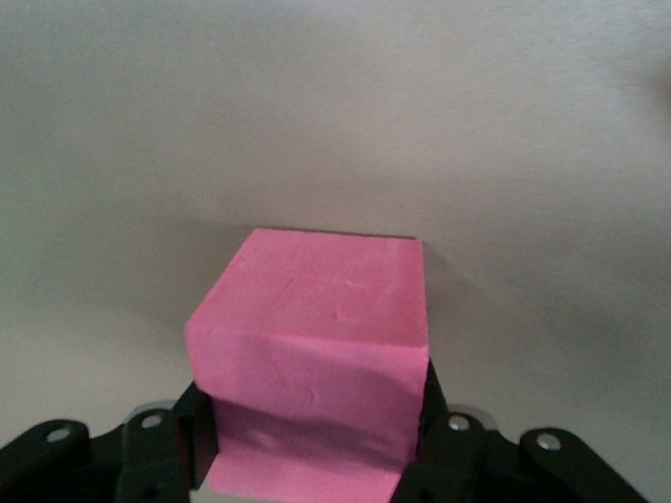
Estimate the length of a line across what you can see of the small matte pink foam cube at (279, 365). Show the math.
Real span ≈ 5.8 cm
Edges: (190, 360), (425, 374)
Span in pixels = √((425 - 190)² + (374 - 360)²) = 235 px
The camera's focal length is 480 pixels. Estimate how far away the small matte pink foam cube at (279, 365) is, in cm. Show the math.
Depth = focal length · real span / span in pixels = 480 · 5.8 / 235 = 11.8 cm
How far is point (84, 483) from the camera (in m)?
0.102
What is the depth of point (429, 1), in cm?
13.9
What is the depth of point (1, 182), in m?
0.181
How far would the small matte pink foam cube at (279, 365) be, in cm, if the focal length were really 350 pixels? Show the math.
Depth = focal length · real span / span in pixels = 350 · 5.8 / 235 = 8.6 cm
